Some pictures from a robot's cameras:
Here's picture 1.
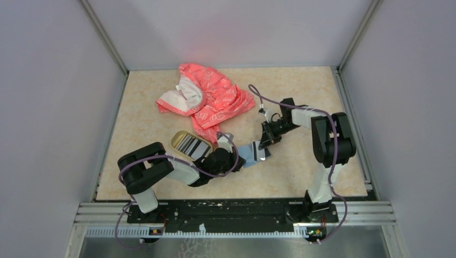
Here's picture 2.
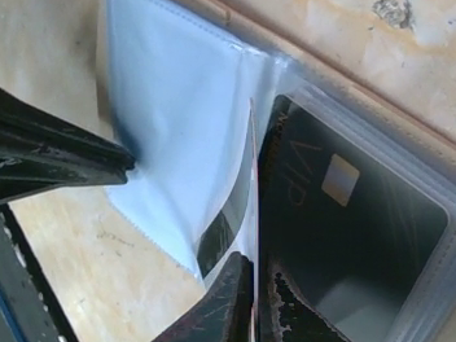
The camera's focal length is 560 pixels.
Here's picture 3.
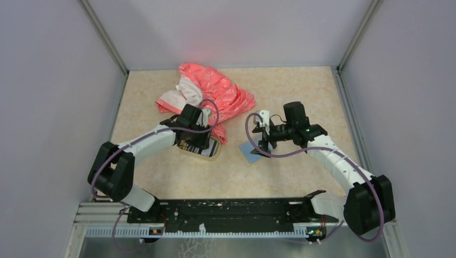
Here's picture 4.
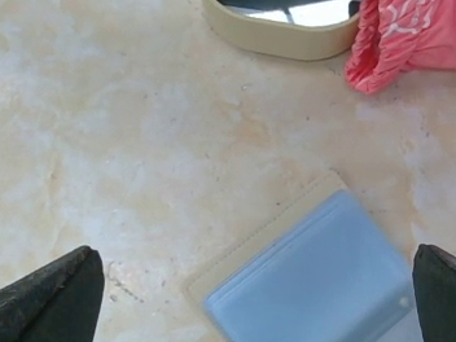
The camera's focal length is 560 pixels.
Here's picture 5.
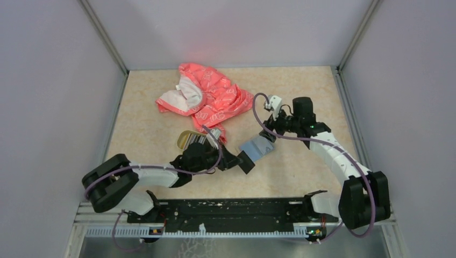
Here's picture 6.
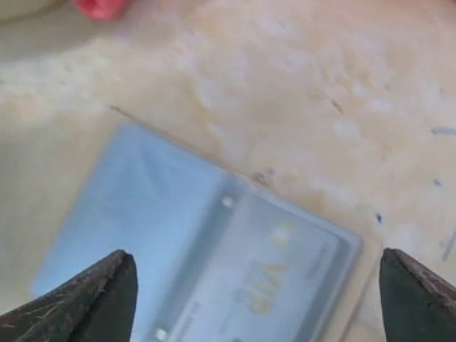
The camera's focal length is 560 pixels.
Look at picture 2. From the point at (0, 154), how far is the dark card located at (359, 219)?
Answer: About 12.4 centimeters apart.
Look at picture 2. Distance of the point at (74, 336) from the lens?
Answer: Somewhere near 32.5 centimeters.
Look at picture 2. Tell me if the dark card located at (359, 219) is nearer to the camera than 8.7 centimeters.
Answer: nope
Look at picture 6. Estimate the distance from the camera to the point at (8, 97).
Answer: The camera is 31.0 centimeters from the point at (8, 97).
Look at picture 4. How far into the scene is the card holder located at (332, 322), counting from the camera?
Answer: Roughly 28.0 centimeters.
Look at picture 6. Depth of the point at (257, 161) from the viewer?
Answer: It's 29.2 centimeters away.
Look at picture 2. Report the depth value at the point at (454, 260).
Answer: The point at (454, 260) sits about 11.5 centimeters away.
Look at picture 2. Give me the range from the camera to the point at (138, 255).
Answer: Somewhere near 24.3 centimeters.
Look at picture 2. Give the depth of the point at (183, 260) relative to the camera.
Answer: The camera is 20.4 centimeters from the point at (183, 260).
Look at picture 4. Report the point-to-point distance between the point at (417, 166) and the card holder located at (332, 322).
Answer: Just about 10.0 centimeters.
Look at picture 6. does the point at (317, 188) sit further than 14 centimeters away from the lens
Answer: yep
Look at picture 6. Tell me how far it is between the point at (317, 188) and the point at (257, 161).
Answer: 3.4 centimeters or so.
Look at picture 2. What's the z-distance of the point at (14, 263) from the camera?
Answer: 36.2 centimeters from the camera.
